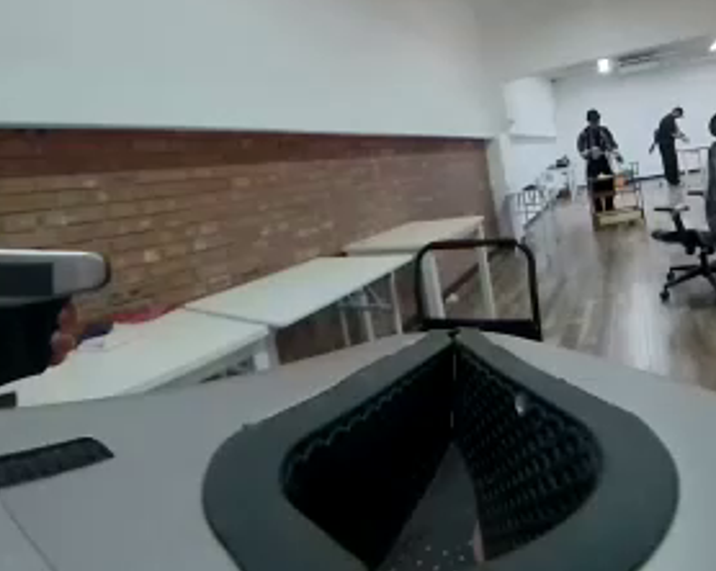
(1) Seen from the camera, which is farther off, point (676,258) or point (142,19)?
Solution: point (676,258)
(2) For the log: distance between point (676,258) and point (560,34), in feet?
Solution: 9.1
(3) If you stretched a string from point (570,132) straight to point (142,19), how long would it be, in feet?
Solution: 18.9
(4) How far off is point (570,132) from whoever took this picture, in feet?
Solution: 16.5
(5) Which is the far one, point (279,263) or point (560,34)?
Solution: point (560,34)
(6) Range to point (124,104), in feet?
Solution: 3.9
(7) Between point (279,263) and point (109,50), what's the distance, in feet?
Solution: 3.9
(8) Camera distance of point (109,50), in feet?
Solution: 3.6
